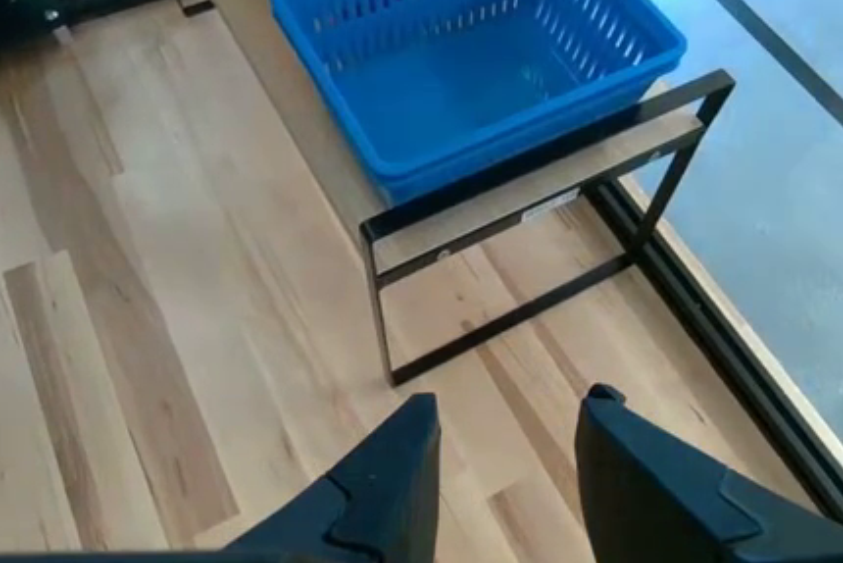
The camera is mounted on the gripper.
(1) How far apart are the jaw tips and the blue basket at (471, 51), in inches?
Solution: About 11.2 inches.
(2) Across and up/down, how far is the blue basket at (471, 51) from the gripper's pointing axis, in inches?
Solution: Left: 0.1 inches; up: 2.6 inches.
